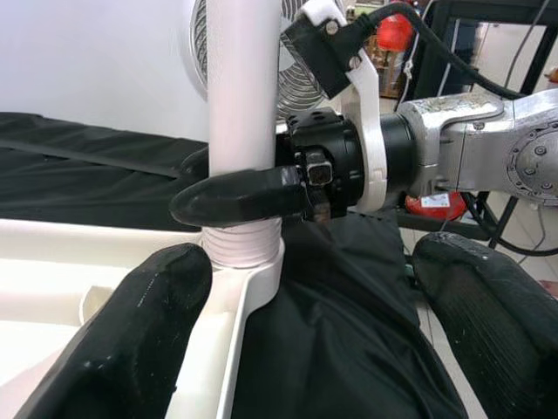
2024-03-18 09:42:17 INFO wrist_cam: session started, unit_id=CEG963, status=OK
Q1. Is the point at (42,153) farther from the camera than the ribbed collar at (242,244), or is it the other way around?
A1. The point at (42,153)

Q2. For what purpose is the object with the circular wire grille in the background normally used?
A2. Circulating air

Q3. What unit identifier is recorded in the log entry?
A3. CEG963

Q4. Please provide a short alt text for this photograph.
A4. A robotic arm with black gripper fingers grasps a white cylinder beside a white tray and black fabric.

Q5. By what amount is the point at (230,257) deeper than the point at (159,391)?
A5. 0.160 metres

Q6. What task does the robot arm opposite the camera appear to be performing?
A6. Gripping a white cylindrical object

